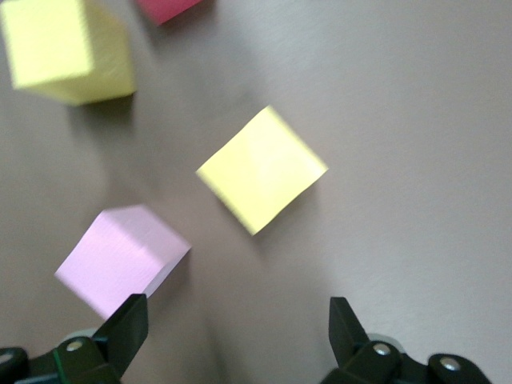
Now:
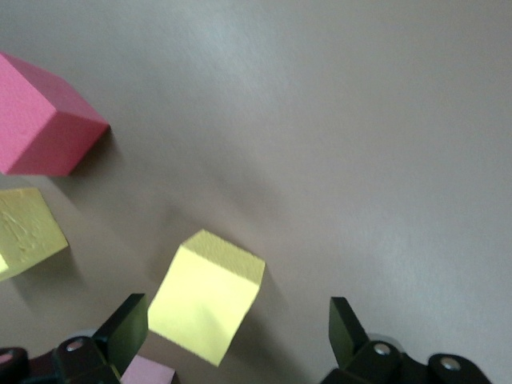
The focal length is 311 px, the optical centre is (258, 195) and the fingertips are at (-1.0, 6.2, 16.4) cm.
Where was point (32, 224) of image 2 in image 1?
[115, 53]
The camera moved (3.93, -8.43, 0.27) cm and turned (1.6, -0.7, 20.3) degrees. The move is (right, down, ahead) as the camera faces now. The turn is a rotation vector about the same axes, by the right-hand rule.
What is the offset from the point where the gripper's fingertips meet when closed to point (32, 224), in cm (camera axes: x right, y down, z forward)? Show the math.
Same point in image 1: (115, 53)
Lens distortion: small
Without the rotation = (115, 53) rotated by (-1.6, 0.7, -20.3) degrees = (83, 121)
Shift in y = 121 - 224 = -103 px
Pixels from centre = 121 - 195 = -74 px
Depth = (focal length × move down - pixels from centre × move ahead) / shift = (311 × (-8.43) - (-74) × 0.27) / (-103) = (-2621.73 - (-19.98)) / (-103) = -2601.75 / (-103) = 25.3 cm
Right of the camera ≈ -18.7 cm
Down from the camera ≈ 2.4 cm
From the fingertips = (right, down, depth) - fingertips = (-18.7, 2.4, 25.3) - (-1.0, 6.2, 16.4) = (-17.7, -3.8, 8.9) cm
Would the fingertips close on that exact spot? no
